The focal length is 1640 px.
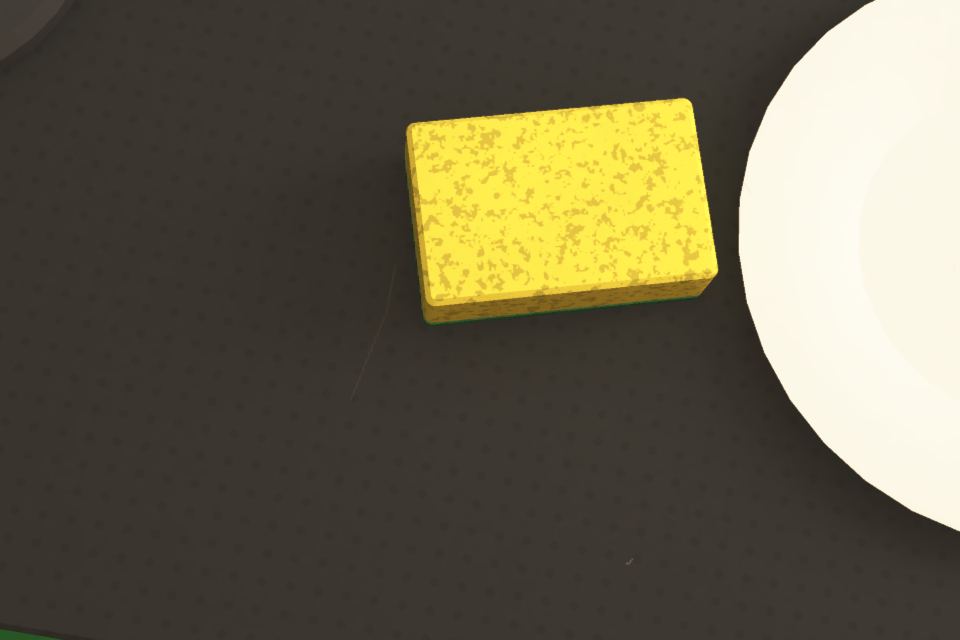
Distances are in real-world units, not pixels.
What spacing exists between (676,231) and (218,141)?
0.185 meters

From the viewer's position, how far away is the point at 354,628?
61.4cm

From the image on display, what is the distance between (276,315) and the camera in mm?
639

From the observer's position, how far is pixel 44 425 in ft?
2.045

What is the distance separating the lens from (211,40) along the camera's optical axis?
0.663 m

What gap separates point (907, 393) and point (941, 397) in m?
0.015

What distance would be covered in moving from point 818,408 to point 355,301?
18.3 centimetres

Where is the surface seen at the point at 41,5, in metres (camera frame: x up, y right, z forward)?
(0.123, -0.171, 0.643)

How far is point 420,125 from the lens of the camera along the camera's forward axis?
0.622 metres

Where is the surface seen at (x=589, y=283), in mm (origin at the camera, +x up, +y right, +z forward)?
(14, 41, 612)

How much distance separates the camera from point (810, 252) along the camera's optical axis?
0.648 metres

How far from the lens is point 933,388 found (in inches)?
25.40

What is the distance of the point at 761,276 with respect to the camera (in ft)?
2.105

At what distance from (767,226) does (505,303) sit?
112 millimetres

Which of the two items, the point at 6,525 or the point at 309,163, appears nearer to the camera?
the point at 6,525

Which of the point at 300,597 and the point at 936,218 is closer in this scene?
the point at 300,597
